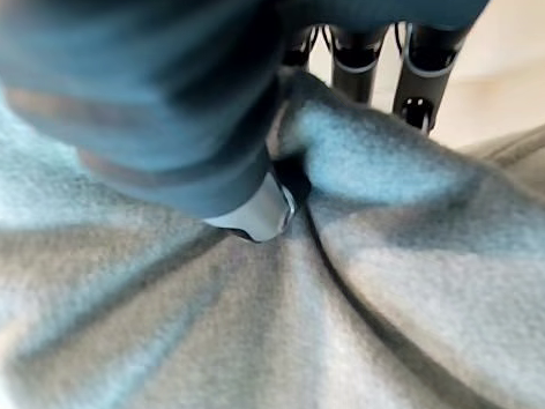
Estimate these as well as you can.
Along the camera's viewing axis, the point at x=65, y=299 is 8.9 cm out.
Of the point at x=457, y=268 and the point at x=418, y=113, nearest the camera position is the point at x=457, y=268.
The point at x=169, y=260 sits 9.7 cm from the camera.
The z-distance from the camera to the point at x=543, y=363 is 8.4 cm.
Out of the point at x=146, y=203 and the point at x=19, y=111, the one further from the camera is the point at x=146, y=203.
